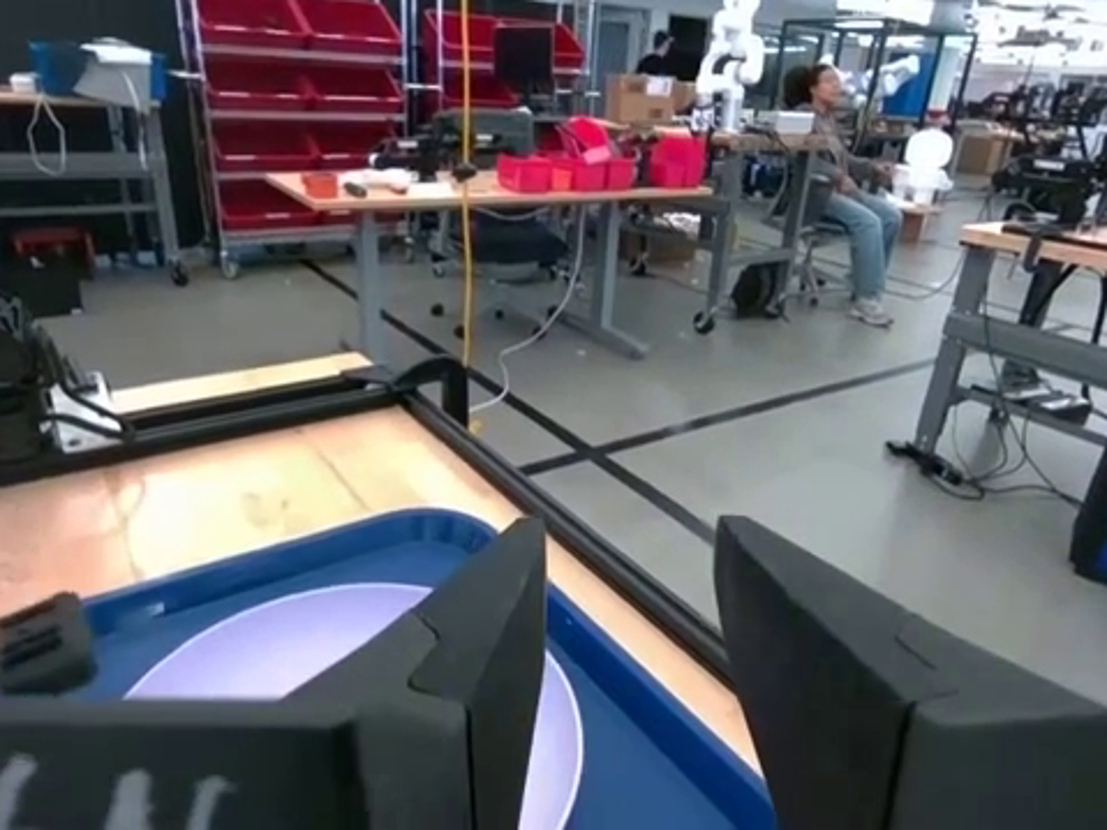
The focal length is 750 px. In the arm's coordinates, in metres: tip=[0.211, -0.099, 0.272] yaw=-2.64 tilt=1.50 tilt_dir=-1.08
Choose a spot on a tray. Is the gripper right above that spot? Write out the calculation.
Tray: pixel (669, 782)
Spot straight below the gripper: below the image
Offset right in the image ≈ 0.066 m
Offset up in the image ≈ 0.197 m
Image right, in the arm's axes = (cos(yaw), sin(yaw)) = (cos(-2.64), sin(-2.64)) = (-0.877, -0.481)
Image up, in the arm's axes = (-sin(yaw), cos(yaw)) = (0.481, -0.877)
Move = offset right × image right + offset up × image up = 0.066 × (-0.877, -0.481) + 0.197 × (0.481, -0.877) = (0.037, -0.205) m
Goal = tip + move = (0.211, -0.099) + (0.037, -0.205) = (0.248, -0.304) m
Distance to move = √(0.037² + (-0.205)²) = 0.208 m
Lined up (within 0.02 m)? 0.208 ≥ 0.02, so no
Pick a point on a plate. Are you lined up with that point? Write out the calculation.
Plate: pixel (313, 625)
Spot straight below the gripper: below the image
Offset right in the image ≈ -0.156 m
Offset up in the image ≈ 0.292 m
Image right, in the arm's axes = (cos(yaw), sin(yaw)) = (cos(-2.64), sin(-2.64)) = (-0.877, -0.481)
Image up, in the arm's axes = (-sin(yaw), cos(yaw)) = (0.481, -0.877)
Move = offset right × image right + offset up × image up = -0.156 × (-0.877, -0.481) + 0.292 × (0.481, -0.877) = (0.277, -0.181) m
Goal = tip + move = (0.211, -0.099) + (0.277, -0.181) = (0.488, -0.280) m
Distance to move = √(0.277² + (-0.181)²) = 0.331 m
Lined up (within 0.02 m)? 0.331 ≥ 0.02, so no
